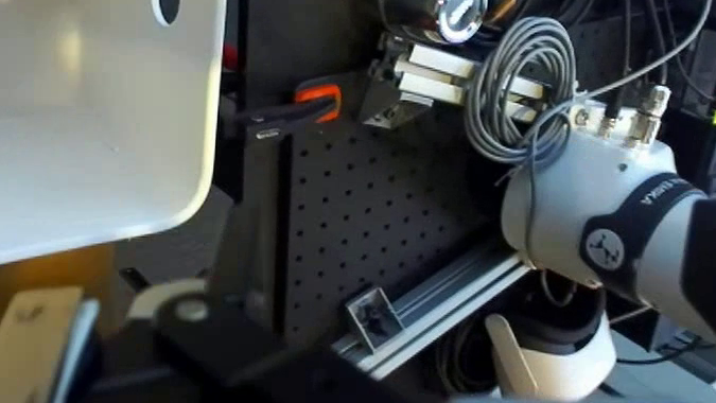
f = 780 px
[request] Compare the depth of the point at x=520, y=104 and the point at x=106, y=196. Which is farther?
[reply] That's the point at x=520, y=104.
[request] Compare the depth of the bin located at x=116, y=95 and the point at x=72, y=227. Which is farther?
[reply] That's the bin located at x=116, y=95.
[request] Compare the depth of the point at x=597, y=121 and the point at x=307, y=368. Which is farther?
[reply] That's the point at x=597, y=121.
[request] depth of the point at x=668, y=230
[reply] It's 70.1 cm away.
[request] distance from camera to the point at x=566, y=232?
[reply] Looks like 75.7 cm.
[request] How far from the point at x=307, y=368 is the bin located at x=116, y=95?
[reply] Just about 39.8 cm.
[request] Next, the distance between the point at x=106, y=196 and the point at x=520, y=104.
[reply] It comes to 44.5 cm.
